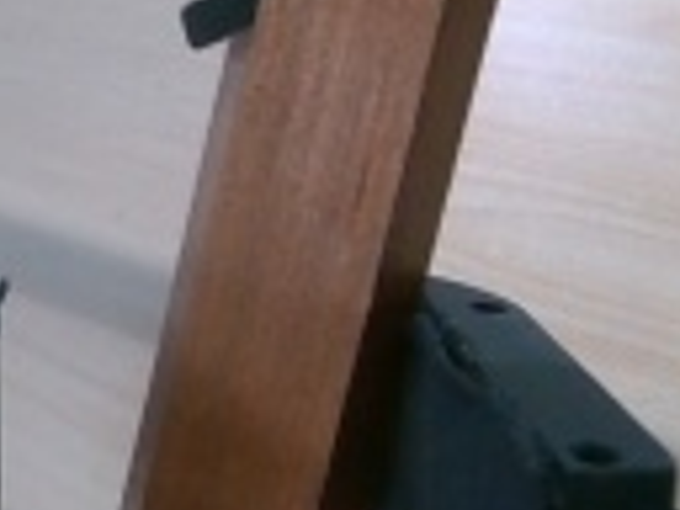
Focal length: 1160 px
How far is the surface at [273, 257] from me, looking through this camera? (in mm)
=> The surface at [273, 257] sits about 95 millimetres away.
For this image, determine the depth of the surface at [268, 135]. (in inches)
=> Approximately 3.8 inches.
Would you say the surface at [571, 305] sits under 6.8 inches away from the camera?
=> No.
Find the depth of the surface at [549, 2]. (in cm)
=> Looks like 28.8 centimetres.
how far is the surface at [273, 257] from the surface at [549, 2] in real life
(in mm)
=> My estimate is 209 millimetres.
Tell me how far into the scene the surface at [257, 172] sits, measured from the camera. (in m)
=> I'd say 0.096 metres.
